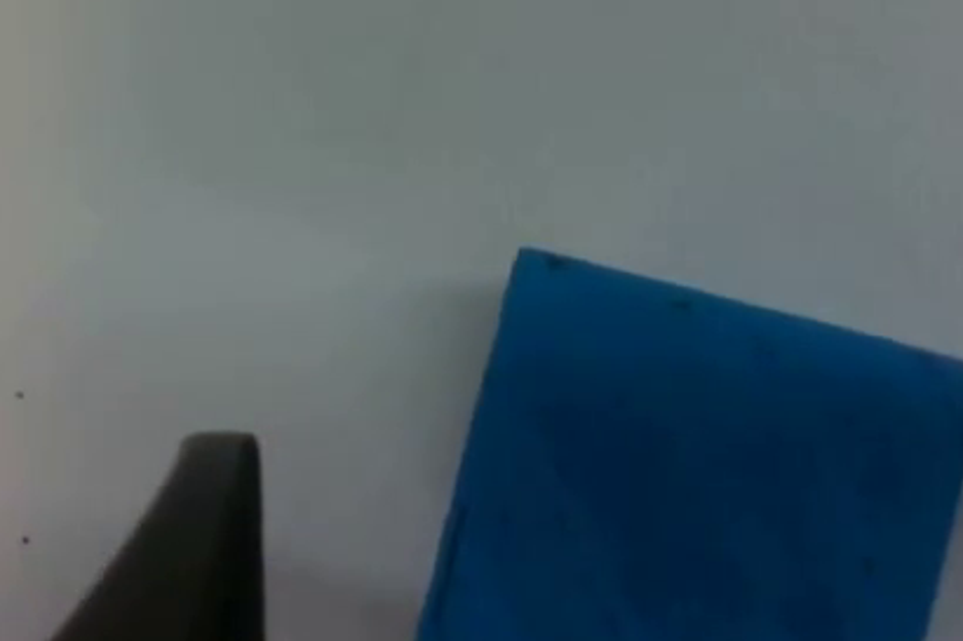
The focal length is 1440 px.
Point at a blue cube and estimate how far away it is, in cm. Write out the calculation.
Pixel: (703, 475)
Endpoints: (464, 458), (937, 578)
Apparent size = sqrt((937 - 464)^2 + (578 - 458)^2) = 488 px
Physical size: about 4.9 cm
Distance = focal length * physical size / apparent size = 1440 * 4.9 / 488 = 14.5 cm
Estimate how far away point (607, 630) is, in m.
0.154
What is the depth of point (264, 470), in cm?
22.6
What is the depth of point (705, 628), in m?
0.150
